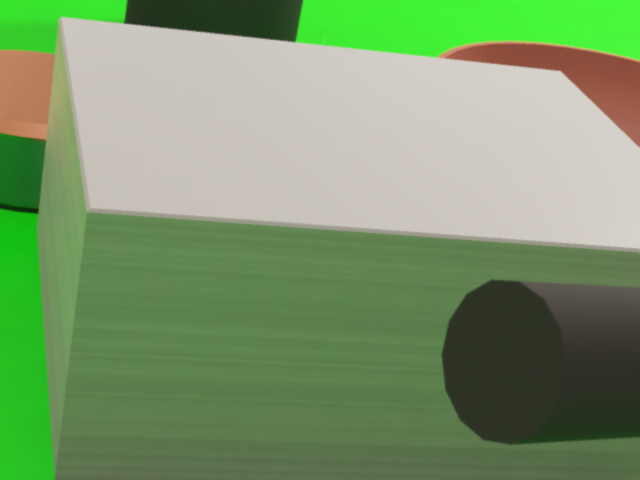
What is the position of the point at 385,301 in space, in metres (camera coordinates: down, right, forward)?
(0.016, 0.017, 0.365)

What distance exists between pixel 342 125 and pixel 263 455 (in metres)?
0.103

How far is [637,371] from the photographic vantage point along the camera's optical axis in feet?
0.616

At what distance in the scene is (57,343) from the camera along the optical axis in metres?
0.388

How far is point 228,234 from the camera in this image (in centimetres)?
34.6

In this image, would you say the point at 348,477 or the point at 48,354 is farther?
the point at 48,354

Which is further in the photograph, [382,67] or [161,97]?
[382,67]

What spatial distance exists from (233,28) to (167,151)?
1.013 ft

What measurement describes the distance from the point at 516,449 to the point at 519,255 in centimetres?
6.2

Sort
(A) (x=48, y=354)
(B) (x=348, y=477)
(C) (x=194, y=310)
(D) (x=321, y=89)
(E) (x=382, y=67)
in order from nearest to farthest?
(C) (x=194, y=310) → (B) (x=348, y=477) → (A) (x=48, y=354) → (D) (x=321, y=89) → (E) (x=382, y=67)

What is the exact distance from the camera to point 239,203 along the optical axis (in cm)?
35.4

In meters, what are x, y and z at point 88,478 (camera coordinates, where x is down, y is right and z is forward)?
(0.063, -0.061, 0.370)

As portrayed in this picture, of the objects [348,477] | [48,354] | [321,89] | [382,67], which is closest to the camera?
[348,477]

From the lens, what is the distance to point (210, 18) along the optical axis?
0.672 metres

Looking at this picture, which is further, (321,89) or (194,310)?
(321,89)

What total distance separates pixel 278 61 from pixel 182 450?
0.484 feet

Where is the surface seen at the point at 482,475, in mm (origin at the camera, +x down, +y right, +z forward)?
(67, 46, 398)

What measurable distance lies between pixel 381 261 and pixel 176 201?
54 mm

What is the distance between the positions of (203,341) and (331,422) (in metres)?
0.045

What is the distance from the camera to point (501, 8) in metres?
0.898

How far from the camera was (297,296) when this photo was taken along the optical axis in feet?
1.176

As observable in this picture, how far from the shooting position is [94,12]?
29.06 inches

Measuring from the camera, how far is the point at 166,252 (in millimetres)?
345
